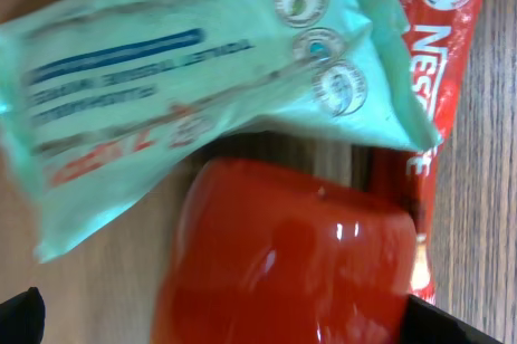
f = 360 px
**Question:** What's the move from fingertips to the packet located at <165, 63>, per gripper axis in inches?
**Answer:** left: 0.5 inches, up: 2.3 inches, forward: 1.1 inches

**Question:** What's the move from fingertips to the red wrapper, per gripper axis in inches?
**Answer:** right: 2.5 inches, up: 2.9 inches, forward: 1.7 inches

